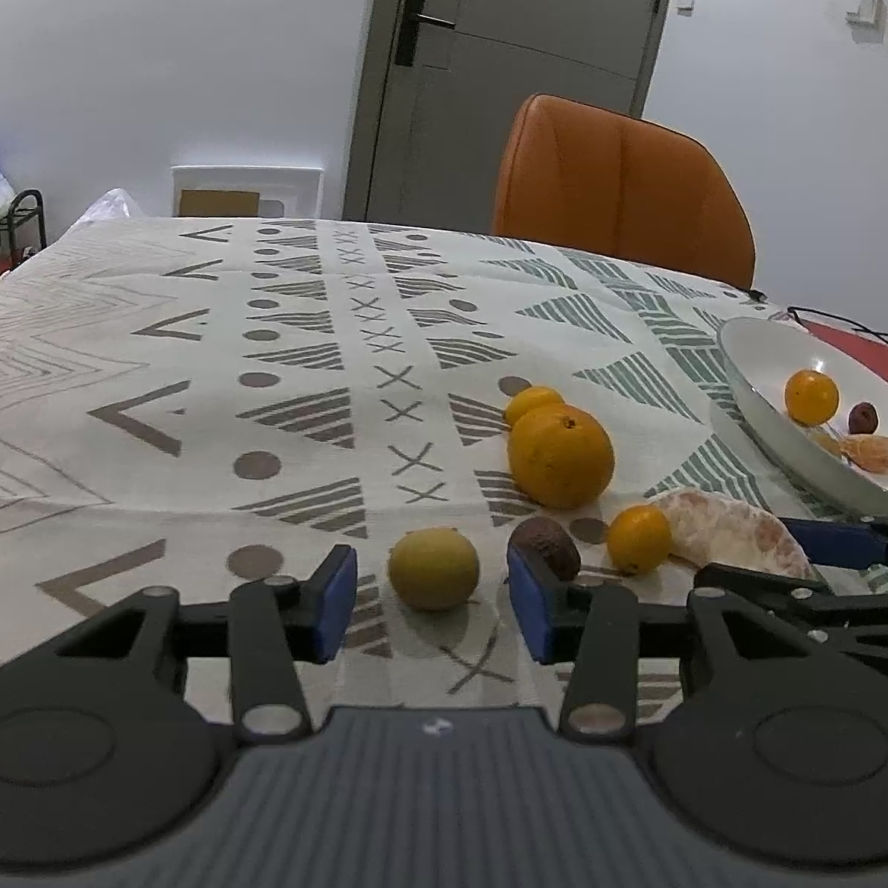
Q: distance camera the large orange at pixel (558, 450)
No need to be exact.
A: Roughly 21 centimeters.
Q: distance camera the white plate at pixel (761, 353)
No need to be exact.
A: Roughly 34 centimeters.
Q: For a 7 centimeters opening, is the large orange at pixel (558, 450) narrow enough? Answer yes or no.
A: Yes.
